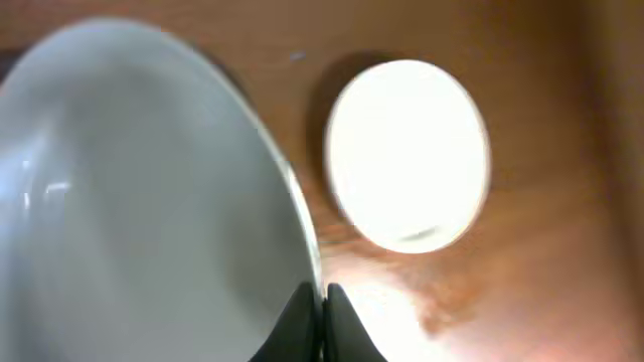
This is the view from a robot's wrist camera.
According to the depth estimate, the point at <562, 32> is 21 inches from the camera.
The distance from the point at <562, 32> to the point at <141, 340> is 27 inches.
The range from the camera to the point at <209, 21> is 11 inches.
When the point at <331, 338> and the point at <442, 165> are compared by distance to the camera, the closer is the point at <331, 338>.
